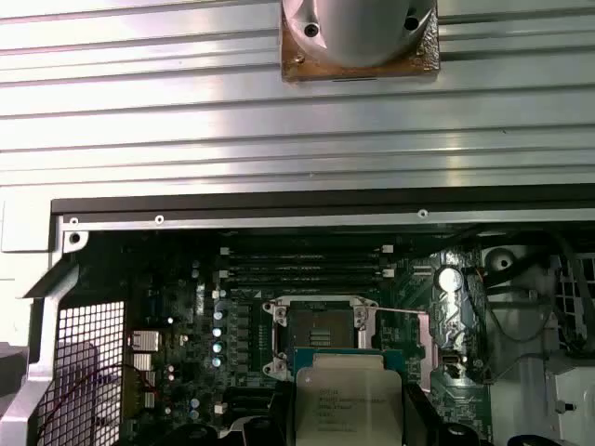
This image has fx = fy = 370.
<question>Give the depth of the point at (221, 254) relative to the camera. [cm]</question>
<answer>33.2 centimetres</answer>
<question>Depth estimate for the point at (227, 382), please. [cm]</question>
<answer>32.3 centimetres</answer>
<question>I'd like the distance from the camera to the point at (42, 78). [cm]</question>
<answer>19.4 centimetres</answer>
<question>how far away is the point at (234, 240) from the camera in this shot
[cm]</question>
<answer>33.3 centimetres</answer>
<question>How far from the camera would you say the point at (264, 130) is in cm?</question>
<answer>18.4 centimetres</answer>
